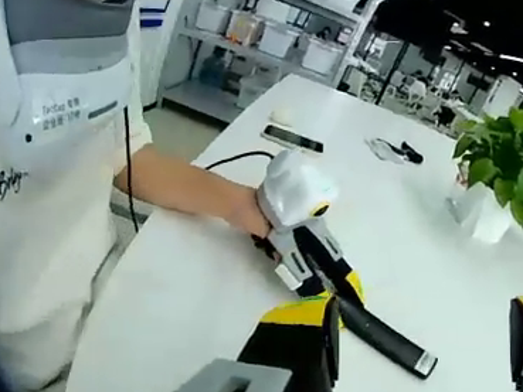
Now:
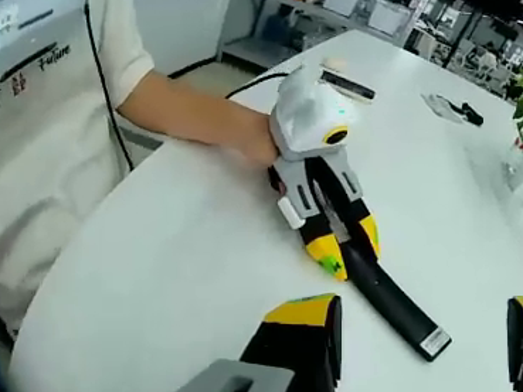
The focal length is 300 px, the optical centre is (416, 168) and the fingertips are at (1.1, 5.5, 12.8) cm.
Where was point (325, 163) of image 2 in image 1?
[309, 231]
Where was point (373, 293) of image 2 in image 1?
[365, 332]
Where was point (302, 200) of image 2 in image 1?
[297, 265]
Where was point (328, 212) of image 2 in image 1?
[317, 272]
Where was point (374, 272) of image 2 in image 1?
[363, 315]
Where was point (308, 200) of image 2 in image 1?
[301, 264]
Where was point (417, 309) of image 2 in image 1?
[405, 339]
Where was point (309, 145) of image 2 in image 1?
[298, 219]
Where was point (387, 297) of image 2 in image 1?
[378, 334]
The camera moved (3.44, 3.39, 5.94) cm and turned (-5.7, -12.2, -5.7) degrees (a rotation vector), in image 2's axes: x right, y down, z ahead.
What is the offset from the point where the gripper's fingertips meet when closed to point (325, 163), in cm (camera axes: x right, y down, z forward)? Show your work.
In image 1: (309, 231)
Lens distortion: too large to triangulate
Estimated depth ~ 30.0 cm
Right of the camera ~ -9.5 cm
Down from the camera ~ -0.5 cm
From the fingertips = (right, down, depth) - fingertips = (-9.5, -0.5, 30.0) - (1.1, 5.5, 12.8) = (-10.6, -6.0, 17.2) cm
If I closed now, would that point be between the fingertips? no
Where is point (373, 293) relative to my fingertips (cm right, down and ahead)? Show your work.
In image 1: (365, 332)
Lens distortion: too large to triangulate
Estimated depth ~ 26.2 cm
Right of the camera ~ -4.1 cm
Down from the camera ~ 11.8 cm
From the fingertips = (right, down, depth) - fingertips = (-4.1, 11.8, 26.2) - (1.1, 5.5, 12.8) = (-5.2, 6.3, 13.4) cm
If I closed now, would that point be between the fingertips? no
